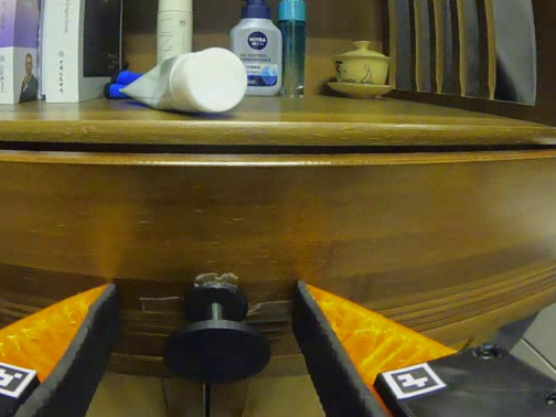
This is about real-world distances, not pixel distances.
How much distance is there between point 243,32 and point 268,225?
1.045ft

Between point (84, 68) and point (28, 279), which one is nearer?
point (28, 279)

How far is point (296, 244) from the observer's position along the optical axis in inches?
5.98

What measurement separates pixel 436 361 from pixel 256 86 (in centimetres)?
37.2

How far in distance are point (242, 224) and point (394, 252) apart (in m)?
0.074

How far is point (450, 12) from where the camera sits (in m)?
0.325

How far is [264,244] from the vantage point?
14.9cm

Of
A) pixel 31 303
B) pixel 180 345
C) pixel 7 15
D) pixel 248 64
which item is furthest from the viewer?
pixel 248 64

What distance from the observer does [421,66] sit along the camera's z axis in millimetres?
419

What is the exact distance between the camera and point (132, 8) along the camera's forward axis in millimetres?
413

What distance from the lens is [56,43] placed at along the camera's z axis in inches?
9.79

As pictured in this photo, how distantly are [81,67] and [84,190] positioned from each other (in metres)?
0.222

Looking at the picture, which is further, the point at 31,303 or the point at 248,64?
the point at 248,64

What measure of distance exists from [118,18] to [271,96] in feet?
0.769

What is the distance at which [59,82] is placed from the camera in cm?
26.5

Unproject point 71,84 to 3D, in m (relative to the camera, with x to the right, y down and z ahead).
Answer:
(-0.185, -0.124, 0.268)

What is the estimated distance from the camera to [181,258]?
0.479ft

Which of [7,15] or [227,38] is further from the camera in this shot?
[227,38]

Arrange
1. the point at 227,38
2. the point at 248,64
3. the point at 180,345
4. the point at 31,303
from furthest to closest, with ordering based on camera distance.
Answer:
the point at 227,38 → the point at 248,64 → the point at 31,303 → the point at 180,345

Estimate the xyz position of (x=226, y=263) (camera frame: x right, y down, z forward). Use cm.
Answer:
(-2.1, 2.7, 15.0)

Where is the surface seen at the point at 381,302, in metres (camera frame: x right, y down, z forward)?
(0.054, 0.056, 0.176)

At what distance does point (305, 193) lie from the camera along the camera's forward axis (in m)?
0.143

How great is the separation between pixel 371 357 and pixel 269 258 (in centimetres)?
6.8
